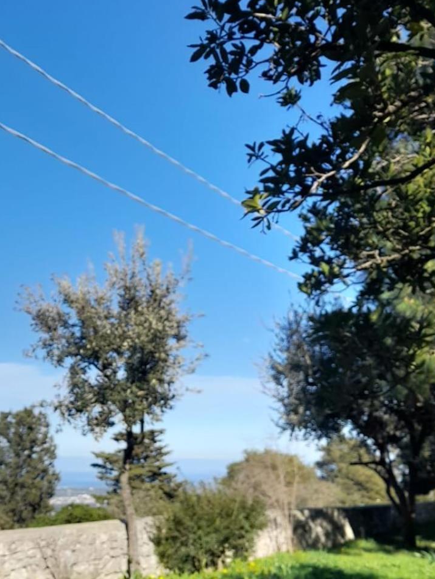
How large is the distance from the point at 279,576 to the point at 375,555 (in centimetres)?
504

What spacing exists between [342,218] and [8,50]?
18.3 ft

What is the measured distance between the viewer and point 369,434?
16.2 metres

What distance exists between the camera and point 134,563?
10878mm

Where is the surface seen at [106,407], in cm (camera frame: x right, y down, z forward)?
(-211, 226, 1119)

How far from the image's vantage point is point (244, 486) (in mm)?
15804

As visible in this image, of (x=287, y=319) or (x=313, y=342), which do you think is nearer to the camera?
(x=313, y=342)

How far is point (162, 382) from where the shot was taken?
37.9ft

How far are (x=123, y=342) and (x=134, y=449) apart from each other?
7.00 feet

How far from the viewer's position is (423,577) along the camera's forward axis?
8.79m

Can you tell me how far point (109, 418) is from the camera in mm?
11193

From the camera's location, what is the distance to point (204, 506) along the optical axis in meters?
11.3

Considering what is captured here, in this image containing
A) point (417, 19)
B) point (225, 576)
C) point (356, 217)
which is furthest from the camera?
point (225, 576)

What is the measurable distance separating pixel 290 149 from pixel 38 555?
9.11 meters

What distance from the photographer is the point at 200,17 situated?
9.44 feet

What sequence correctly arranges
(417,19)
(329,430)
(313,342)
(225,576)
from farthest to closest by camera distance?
(329,430) > (225,576) > (313,342) > (417,19)

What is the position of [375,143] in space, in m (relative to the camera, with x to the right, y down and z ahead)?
(0.68, -0.63, 2.70)

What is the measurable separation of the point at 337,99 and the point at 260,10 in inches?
34.4

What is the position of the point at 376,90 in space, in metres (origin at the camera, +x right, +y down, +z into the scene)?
(0.70, -0.87, 2.80)

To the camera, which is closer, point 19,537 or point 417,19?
point 417,19

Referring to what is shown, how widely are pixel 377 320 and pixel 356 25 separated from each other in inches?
72.9

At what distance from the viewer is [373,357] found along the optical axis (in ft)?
39.6

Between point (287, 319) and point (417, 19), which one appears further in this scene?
point (287, 319)
